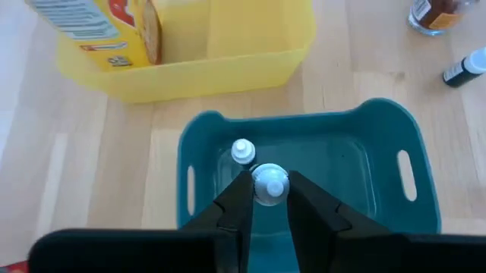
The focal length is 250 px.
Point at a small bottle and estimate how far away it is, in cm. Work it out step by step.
Position in the image: (468, 69)
Endpoints: (462, 60), (472, 78)
Apparent span = √((472 - 462)² + (78 - 60)²) = 21 px
True span ≈ 1.7 cm
Distance from the camera = focal length × true span / apparent span = 250 × 1.7 / 21 = 20.2 cm
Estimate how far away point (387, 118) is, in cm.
16.9
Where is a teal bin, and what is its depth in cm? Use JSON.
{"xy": [342, 147], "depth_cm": 21.2}
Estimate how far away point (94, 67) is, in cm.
18.9
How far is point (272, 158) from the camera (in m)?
0.21
